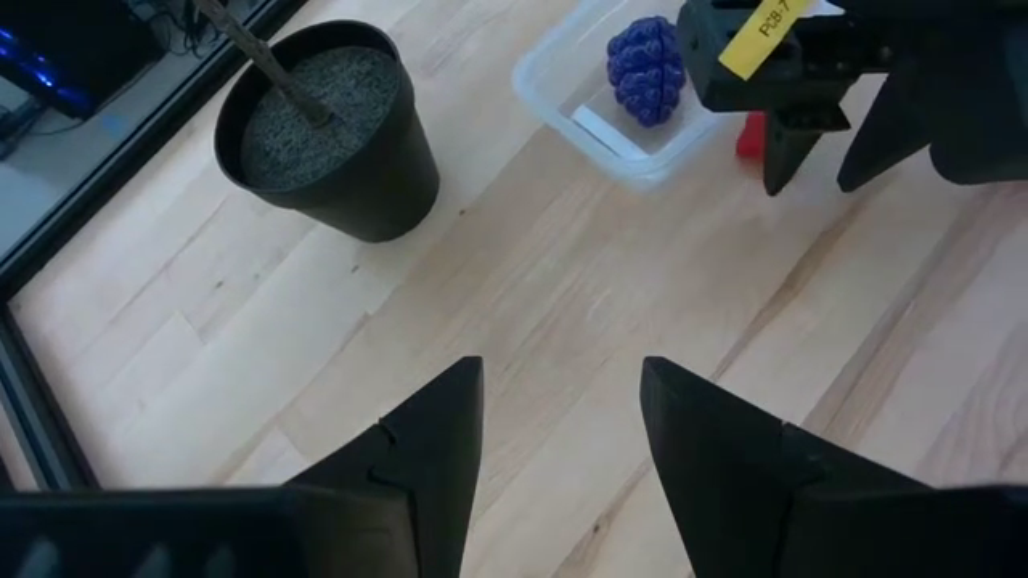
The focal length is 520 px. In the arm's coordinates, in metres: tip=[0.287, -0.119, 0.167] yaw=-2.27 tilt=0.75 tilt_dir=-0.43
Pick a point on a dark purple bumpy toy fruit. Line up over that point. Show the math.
Dark purple bumpy toy fruit: at (644, 63)
Where the gripper would land: (623, 449)
Offset right in the picture ≈ 0.032 m
Offset up in the picture ≈ 0.215 m
Picture right, in the arm's axes = (cos(yaw), sin(yaw)) = (cos(-2.27), sin(-2.27)) = (-0.644, -0.765)
Picture up, in the arm's axes = (-sin(yaw), cos(yaw)) = (0.765, -0.644)
Move = offset right × picture right + offset up × picture up = 0.032 × (-0.644, -0.765) + 0.215 × (0.765, -0.644) = (0.144, -0.163) m
Target = tip + move = (0.287, -0.119) + (0.144, -0.163) = (0.431, -0.282) m
Distance to move = √(0.144² + (-0.163)²) = 0.217 m
Lined up already (within 0.02 m)? 0.217 ≥ 0.02, so no
